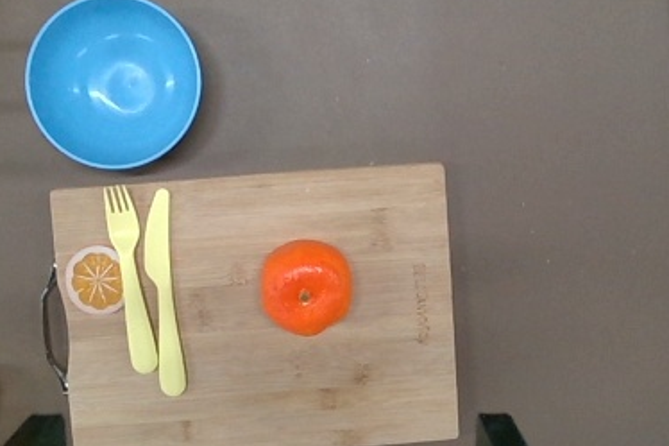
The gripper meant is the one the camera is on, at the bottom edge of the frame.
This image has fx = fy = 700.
* **the wooden cutting board @ (369, 382) lateral offset from jaws:** 5 centimeters to the right.
